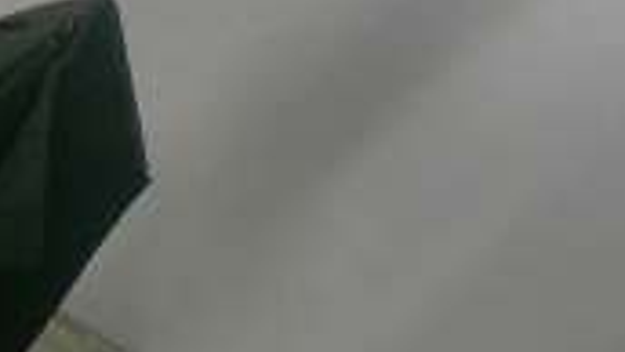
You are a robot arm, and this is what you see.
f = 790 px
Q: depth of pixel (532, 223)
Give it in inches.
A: Approximately 6.9 in
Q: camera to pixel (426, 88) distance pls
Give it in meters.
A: Approximately 0.163 m
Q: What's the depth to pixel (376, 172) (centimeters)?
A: Approximately 17.0 cm
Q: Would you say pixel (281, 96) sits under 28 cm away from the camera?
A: Yes
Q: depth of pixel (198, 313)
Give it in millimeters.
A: Approximately 184 mm
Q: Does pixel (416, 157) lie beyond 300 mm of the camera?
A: No
